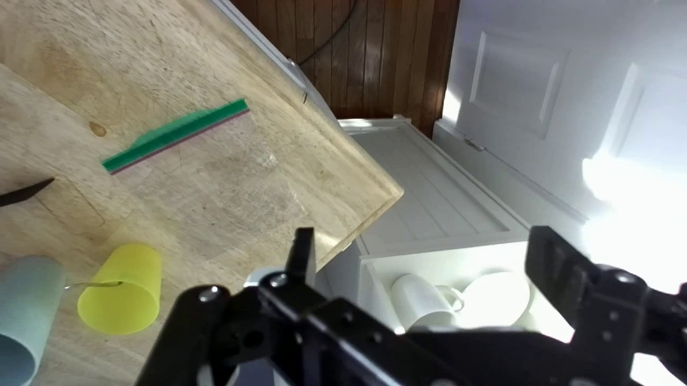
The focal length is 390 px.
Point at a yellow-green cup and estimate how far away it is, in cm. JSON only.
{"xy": [118, 309], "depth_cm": 44.0}
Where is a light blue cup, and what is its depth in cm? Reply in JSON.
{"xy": [34, 276], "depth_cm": 42.5}
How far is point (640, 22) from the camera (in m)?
0.682
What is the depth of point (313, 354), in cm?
9.5
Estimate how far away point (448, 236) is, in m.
0.724
